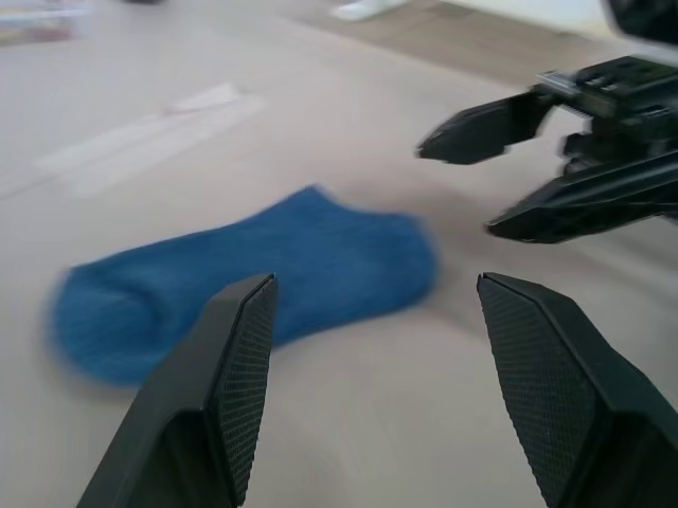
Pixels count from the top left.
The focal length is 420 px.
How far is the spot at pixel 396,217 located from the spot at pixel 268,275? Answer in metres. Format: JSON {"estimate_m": 0.132}
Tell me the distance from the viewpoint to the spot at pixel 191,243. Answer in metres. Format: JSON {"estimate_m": 0.198}
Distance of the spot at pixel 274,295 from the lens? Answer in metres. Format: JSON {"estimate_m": 0.105}
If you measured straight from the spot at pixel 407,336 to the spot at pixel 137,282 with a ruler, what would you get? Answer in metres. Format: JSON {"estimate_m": 0.115}
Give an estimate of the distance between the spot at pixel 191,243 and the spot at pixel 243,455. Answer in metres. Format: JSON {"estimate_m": 0.145}
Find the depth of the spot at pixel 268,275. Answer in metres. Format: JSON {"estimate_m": 0.100}
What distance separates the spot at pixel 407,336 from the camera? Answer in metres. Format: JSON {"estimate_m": 0.174}
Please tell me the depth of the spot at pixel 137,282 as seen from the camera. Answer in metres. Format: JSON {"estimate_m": 0.174}
